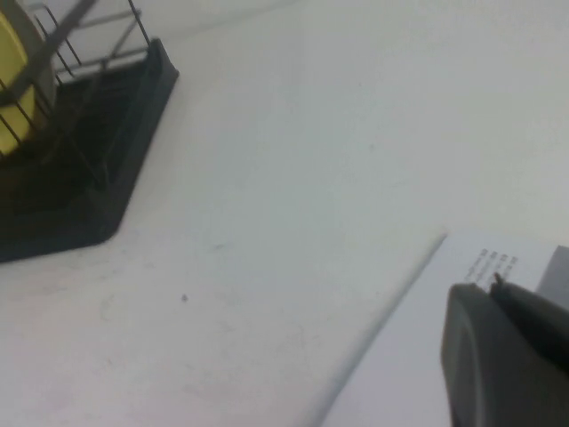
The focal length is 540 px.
For this image, is point [237, 406] less than 64 cm away from the camera? Answer in JSON. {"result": true}
Which one's nearer, point [367, 332] or point [41, 65]? Answer in JSON. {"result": "point [367, 332]"}
What's the z-distance of point [507, 116] from the camera, in cm? Answer in JSON. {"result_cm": 40.0}
